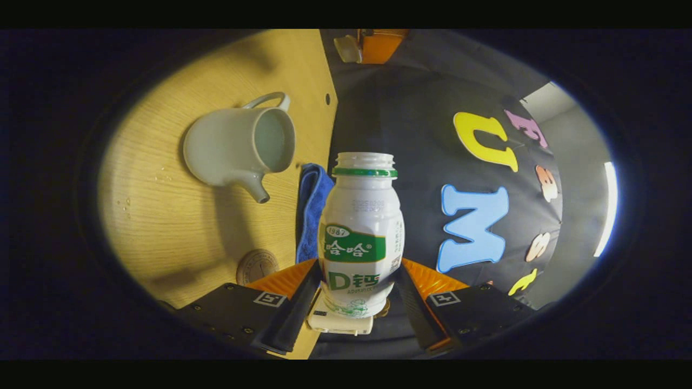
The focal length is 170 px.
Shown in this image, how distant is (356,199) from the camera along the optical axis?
9.8 cm

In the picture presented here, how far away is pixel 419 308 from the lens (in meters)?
0.069

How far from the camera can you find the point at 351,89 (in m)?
0.478

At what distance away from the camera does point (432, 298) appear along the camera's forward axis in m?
0.068

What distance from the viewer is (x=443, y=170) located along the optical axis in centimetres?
47.5

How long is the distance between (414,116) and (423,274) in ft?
2.001

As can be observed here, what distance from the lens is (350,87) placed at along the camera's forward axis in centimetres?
47.2

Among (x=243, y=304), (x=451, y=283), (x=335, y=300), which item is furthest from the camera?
(x=335, y=300)

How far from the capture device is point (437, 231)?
0.478 metres

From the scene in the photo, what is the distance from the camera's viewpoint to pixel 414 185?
19.35 inches

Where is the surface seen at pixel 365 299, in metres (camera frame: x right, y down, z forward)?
(0.015, 0.084, 0.110)

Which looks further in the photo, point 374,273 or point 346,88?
point 346,88

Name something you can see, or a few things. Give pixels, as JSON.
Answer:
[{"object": "round brown coaster", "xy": [257, 266]}, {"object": "lid", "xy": [347, 48]}, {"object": "teapot", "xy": [238, 146]}, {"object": "white water bottle", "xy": [361, 238]}]

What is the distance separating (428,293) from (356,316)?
0.250 feet

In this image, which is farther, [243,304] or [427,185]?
[427,185]

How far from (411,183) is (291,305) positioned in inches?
19.97

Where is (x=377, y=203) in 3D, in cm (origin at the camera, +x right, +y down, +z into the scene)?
(1.8, -0.3, 9.8)

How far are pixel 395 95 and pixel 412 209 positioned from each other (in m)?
0.509
